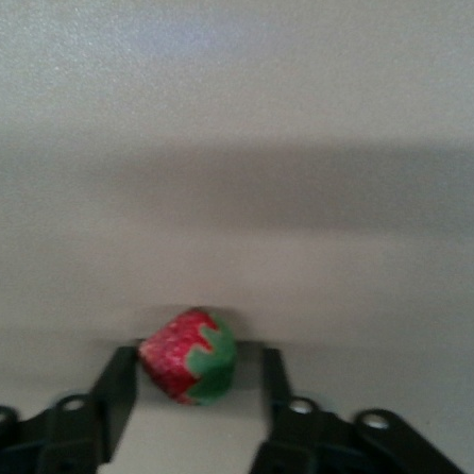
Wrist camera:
The camera is separated from the strawberry by 13.7 cm.
The strawberry measures 3.1 cm across.
